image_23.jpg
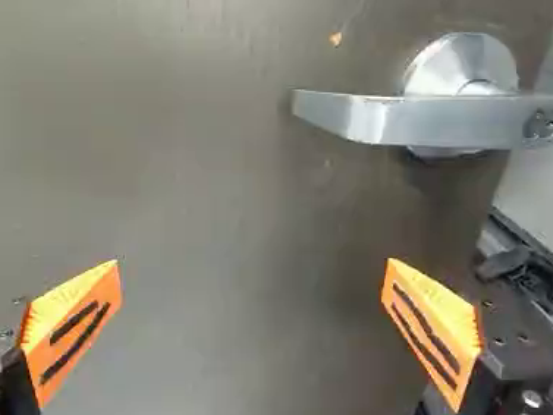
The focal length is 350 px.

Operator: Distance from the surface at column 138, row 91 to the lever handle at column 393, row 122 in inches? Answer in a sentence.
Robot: From the lever handle at column 393, row 122 to the surface at column 138, row 91 it is 5.6 in.
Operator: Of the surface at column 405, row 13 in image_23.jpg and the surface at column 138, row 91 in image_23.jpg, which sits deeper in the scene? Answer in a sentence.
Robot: Of the surface at column 405, row 13 in image_23.jpg and the surface at column 138, row 91 in image_23.jpg, the one farther from the camera is the surface at column 405, row 13 in image_23.jpg.
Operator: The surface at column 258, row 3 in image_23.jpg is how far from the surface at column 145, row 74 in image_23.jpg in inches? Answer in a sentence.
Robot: A string stretched from the surface at column 145, row 74 in image_23.jpg to the surface at column 258, row 3 in image_23.jpg would measure 3.1 in.
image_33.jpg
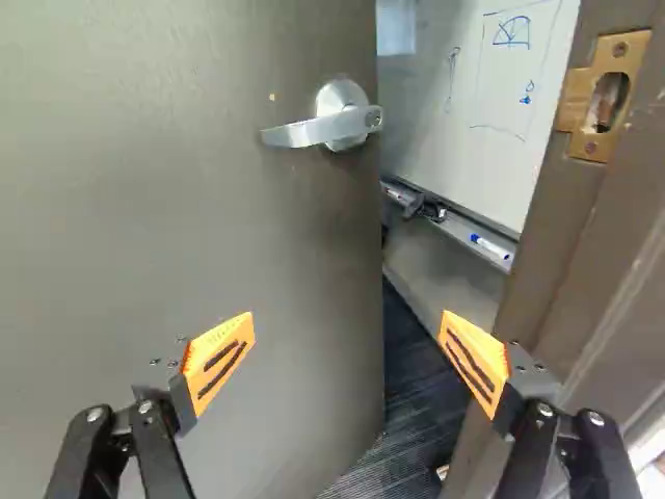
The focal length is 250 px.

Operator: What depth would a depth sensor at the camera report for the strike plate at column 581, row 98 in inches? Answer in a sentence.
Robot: The picture puts the strike plate at column 581, row 98 at a depth of 6.3 in.
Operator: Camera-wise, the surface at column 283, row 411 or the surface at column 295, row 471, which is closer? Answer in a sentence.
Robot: Of the surface at column 283, row 411 and the surface at column 295, row 471, the lower depth value goes to the surface at column 283, row 411.
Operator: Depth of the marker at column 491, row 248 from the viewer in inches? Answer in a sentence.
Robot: The estimated depth of the marker at column 491, row 248 from the camera is 25.1 in.
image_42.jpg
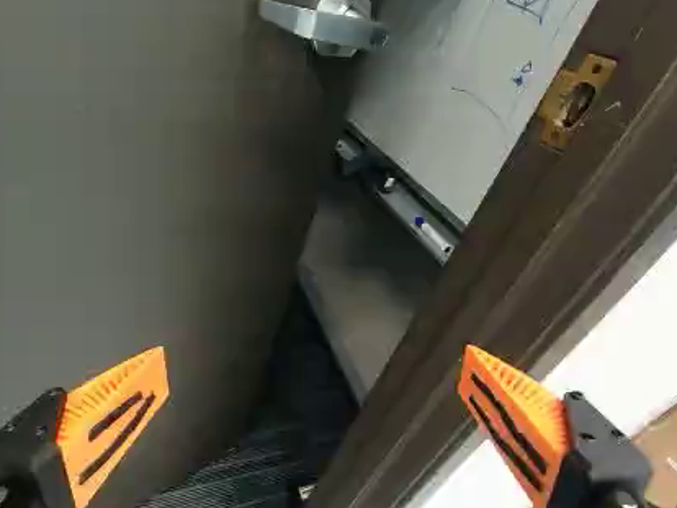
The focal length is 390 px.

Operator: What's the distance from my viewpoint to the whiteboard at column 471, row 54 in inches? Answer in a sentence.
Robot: The depth of the whiteboard at column 471, row 54 is 33.2 in.
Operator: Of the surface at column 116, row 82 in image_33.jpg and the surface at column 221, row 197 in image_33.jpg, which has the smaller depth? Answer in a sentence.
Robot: Weighing the surface at column 116, row 82 in image_33.jpg against the surface at column 221, row 197 in image_33.jpg for camera distance, the nearer is the surface at column 116, row 82 in image_33.jpg.
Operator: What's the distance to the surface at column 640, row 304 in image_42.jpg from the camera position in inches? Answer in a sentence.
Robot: The surface at column 640, row 304 in image_42.jpg appears at a camera distance of 14.5 in.
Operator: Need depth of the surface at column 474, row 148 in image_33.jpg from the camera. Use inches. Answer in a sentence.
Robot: The surface at column 474, row 148 in image_33.jpg has a depth from the camera of 26.1 in.
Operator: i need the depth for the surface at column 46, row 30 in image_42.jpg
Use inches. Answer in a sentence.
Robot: In camera coordinates, the surface at column 46, row 30 in image_42.jpg has a depth of 11.2 in.
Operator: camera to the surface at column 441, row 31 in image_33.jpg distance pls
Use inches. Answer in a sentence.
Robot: The picture puts the surface at column 441, row 31 in image_33.jpg at a depth of 26.2 in.
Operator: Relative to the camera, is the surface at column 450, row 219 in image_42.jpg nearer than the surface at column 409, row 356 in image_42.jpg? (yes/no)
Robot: no
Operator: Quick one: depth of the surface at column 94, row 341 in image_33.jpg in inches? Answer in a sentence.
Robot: The picture puts the surface at column 94, row 341 in image_33.jpg at a depth of 10.7 in.
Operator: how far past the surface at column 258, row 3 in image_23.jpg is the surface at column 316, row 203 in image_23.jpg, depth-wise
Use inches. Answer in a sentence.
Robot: The depth gap between the surface at column 258, row 3 in image_23.jpg and the farther surface at column 316, row 203 in image_23.jpg is 2.6 in.
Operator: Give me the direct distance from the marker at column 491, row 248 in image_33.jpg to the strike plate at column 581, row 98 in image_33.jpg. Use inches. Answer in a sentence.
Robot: The distance separating the marker at column 491, row 248 in image_33.jpg and the strike plate at column 581, row 98 in image_33.jpg is roughly 21.0 in.
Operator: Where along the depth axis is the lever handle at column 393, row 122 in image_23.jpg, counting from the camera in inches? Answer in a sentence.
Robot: Relative to the camera, the lever handle at column 393, row 122 in image_23.jpg sits at a depth of 7.0 in.
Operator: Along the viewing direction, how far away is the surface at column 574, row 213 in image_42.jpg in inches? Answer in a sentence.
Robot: The estimated depth of the surface at column 574, row 213 in image_42.jpg from the camera is 12.5 in.
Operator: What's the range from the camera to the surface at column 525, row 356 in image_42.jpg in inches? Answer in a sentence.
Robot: The camera depth at the surface at column 525, row 356 in image_42.jpg is 14.1 in.
